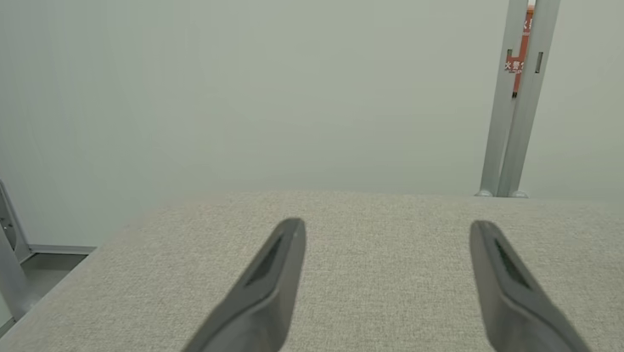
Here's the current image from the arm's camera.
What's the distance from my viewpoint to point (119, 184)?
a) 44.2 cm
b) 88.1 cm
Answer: b
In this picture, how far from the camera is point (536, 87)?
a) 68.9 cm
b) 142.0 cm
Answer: a
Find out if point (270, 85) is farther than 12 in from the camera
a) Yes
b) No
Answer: a
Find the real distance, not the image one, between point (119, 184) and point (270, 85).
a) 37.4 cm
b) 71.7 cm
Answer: a
